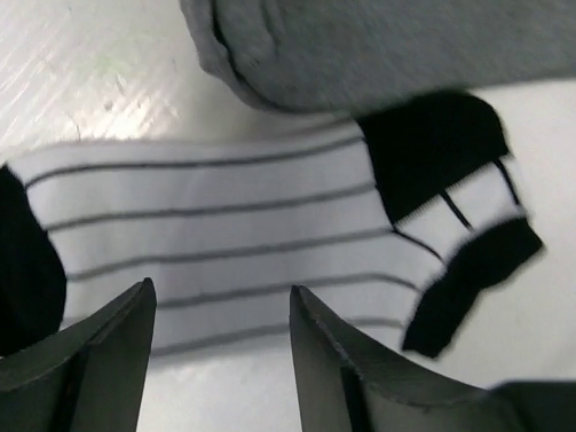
Fingertips: closer than 3cm to the striped sock at (392, 211)? (Y/N)

N.

By how much should the gripper move forward to bring its tips level with the grey sock at (358, 37) (centimetres)?

About 5.7cm.

Left/right offset of the grey sock at (358, 37) with respect to the end effector (centimetres)?

4.3cm to the right.

